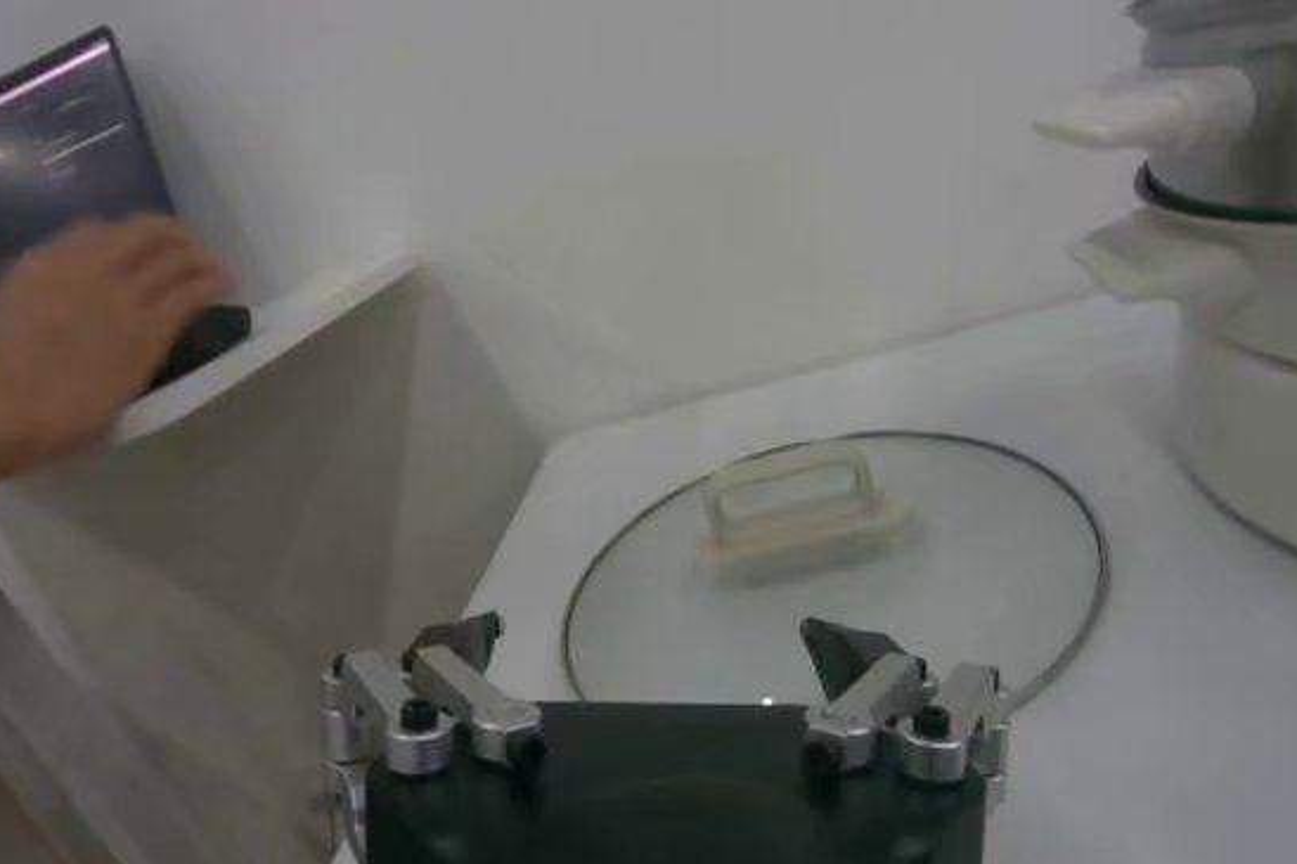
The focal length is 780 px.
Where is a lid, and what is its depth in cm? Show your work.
Location: (917, 536)
Endpoints: (590, 568), (1106, 568)
Span in pixels = 1106 - 590 = 516 px
True span: about 27.6 cm
Depth = focal length * true span / span in pixels = 780 * 27.6 / 516 = 41.7 cm
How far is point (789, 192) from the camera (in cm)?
60.9
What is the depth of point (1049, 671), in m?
0.308
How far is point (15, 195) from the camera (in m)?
0.683
